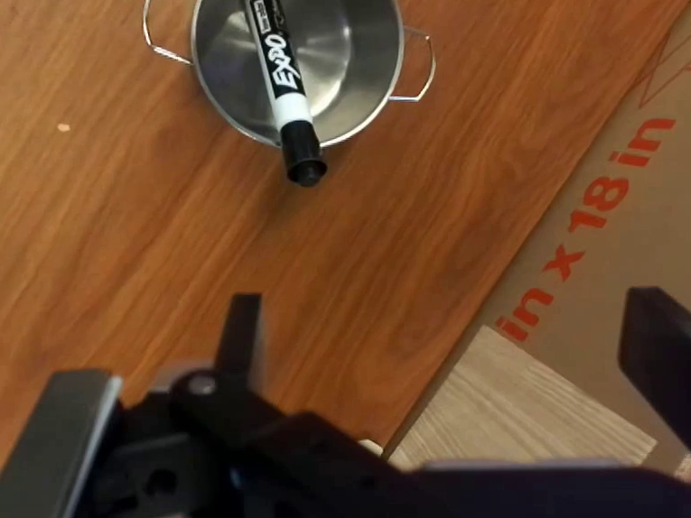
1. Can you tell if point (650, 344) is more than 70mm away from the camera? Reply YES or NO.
YES
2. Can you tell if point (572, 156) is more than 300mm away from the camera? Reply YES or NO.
YES
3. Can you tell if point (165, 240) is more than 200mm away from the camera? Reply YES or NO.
YES
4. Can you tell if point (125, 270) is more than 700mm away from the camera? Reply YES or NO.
NO
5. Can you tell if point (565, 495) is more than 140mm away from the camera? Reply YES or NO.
NO
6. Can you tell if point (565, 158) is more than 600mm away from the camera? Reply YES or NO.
NO
